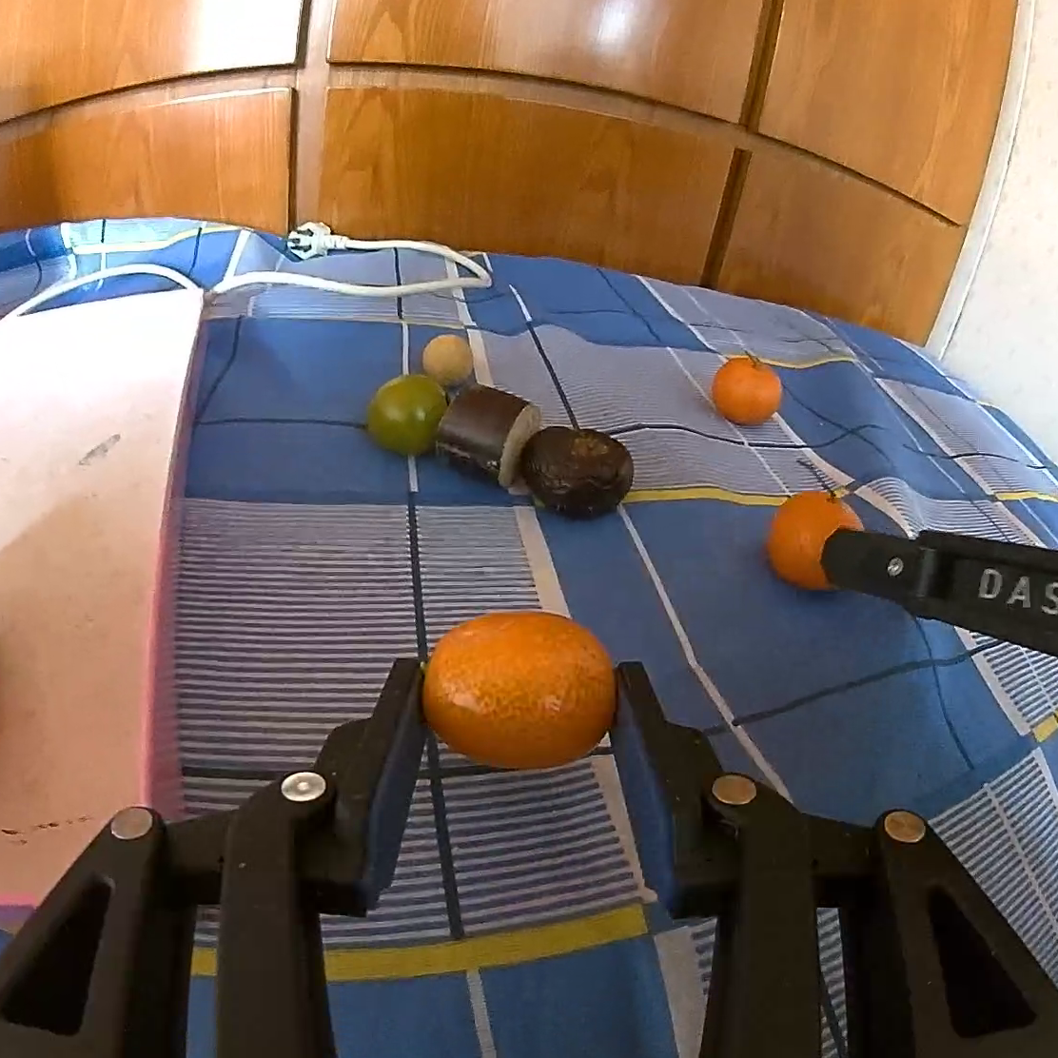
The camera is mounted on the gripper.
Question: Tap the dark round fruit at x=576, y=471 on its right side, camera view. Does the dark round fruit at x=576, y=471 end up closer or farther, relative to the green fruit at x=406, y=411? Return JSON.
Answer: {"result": "closer"}

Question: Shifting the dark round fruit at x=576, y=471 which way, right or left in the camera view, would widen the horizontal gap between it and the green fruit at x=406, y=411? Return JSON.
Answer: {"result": "right"}

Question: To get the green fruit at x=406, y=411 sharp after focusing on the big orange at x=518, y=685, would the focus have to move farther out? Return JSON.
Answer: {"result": "yes"}

